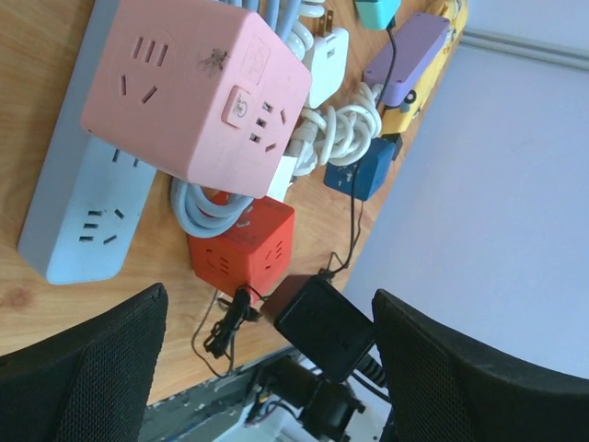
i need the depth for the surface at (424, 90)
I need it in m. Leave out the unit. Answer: 0.593
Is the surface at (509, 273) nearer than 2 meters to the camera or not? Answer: Yes
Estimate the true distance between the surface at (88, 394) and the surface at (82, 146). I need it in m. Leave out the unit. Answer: 0.120
